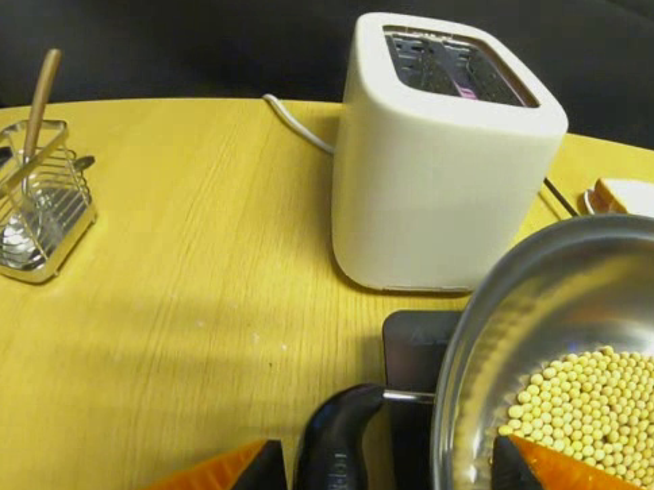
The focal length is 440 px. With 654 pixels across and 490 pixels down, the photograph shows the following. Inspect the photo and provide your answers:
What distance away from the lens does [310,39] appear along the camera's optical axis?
54.4 cm

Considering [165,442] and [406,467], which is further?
[165,442]

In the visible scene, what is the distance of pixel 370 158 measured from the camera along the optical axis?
0.230 metres

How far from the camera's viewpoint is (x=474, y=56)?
0.941 ft

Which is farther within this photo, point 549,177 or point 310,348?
point 549,177

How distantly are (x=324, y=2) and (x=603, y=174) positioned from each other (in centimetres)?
44.4

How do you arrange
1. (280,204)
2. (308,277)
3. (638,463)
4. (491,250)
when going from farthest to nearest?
(280,204), (308,277), (491,250), (638,463)

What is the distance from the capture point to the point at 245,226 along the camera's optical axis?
14.26 inches

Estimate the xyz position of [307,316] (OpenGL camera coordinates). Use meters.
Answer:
(-0.014, -0.057, -0.299)

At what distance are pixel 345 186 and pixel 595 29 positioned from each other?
58.0 cm

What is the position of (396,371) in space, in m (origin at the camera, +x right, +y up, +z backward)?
(0.035, -0.075, -0.213)

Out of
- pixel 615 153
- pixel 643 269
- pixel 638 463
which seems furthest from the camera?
pixel 615 153

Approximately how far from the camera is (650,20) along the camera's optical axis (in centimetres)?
47.6

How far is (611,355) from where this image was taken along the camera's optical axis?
0.213 m

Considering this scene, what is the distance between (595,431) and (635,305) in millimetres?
95

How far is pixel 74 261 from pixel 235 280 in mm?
147

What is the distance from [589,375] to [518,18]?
0.569 meters

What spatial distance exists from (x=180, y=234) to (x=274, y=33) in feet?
1.221

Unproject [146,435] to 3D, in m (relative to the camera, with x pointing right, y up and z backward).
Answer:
(-0.115, -0.130, -0.226)

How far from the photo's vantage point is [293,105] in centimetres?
51.6

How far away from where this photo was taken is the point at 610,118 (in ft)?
2.075

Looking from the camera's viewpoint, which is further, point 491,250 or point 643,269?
point 491,250

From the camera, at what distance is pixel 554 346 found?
0.702 ft
